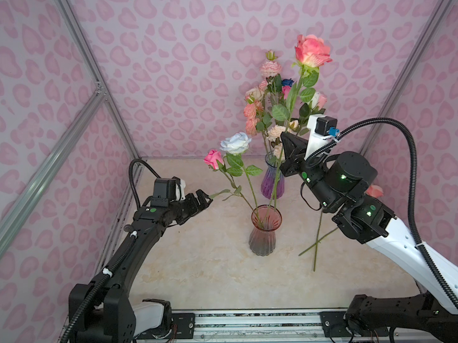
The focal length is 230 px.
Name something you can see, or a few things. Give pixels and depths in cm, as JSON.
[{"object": "cream white rose", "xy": [258, 95], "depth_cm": 85.5}, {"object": "red glass vase", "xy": [266, 219], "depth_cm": 81.5}, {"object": "pink rose spray", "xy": [255, 119], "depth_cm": 83.9}]
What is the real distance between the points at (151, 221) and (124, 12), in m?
0.71
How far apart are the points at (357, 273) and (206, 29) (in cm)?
102.8
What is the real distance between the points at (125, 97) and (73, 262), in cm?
66.9
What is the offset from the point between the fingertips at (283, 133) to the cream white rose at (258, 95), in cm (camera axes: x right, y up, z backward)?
-3.5, 19.4, -29.0
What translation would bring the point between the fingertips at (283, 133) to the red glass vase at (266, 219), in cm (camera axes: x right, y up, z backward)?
-1.1, -25.3, -25.0
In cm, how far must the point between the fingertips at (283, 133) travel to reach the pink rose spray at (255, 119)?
29.6
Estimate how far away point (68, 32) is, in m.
0.78
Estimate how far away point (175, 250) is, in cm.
92.0
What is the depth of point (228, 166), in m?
0.69
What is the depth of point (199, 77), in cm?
95.1
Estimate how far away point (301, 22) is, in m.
0.81
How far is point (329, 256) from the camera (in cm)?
89.6
